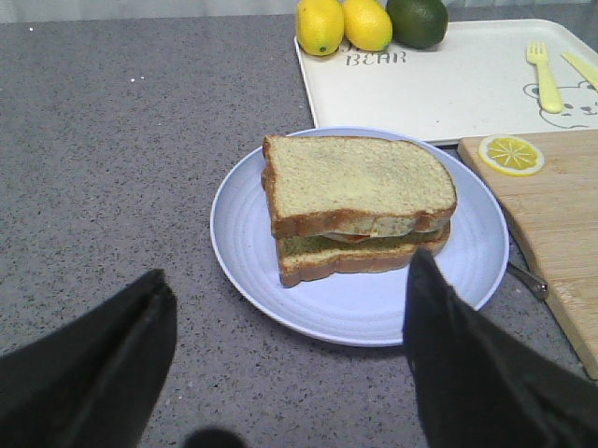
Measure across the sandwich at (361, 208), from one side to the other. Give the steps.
Real size ~ 11.6 cm
Edge pixels: (350, 136), (372, 271)
Size in the image = sqrt((372 - 350)**2 + (271 - 136)**2) = 137 px
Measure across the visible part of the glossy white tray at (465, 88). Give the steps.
Real size ~ 33.9 cm
Edge pixels: (308, 98), (574, 69)
Size in the image = sqrt((574 - 308)**2 + (98 - 69)**2) = 268 px
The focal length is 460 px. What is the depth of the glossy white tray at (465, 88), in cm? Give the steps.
Depth = focal length * real size / size in the image = 460 * 33.9 / 268 = 58.2 cm
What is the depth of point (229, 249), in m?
0.348
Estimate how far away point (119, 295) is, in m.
0.093
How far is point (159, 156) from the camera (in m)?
0.454
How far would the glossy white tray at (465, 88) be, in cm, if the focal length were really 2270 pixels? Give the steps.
Depth = focal length * real size / size in the image = 2270 * 33.9 / 268 = 287.1 cm
